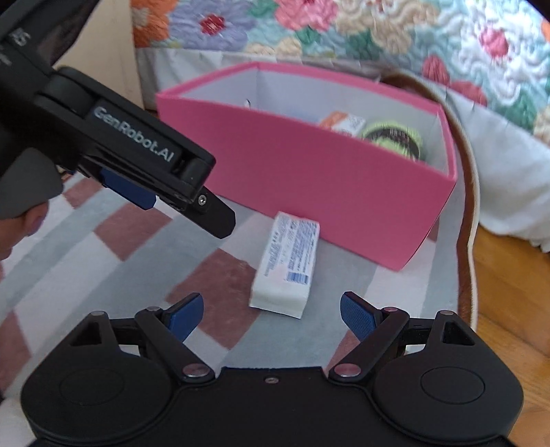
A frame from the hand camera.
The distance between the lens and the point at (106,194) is 27.5 cm.
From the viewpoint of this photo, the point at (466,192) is 25.6 cm away.
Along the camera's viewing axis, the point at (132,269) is 20.6 cm out.
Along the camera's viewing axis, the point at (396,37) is 23.4 cm out.
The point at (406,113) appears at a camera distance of 27.5 cm.
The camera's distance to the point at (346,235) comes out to 21.7 cm.
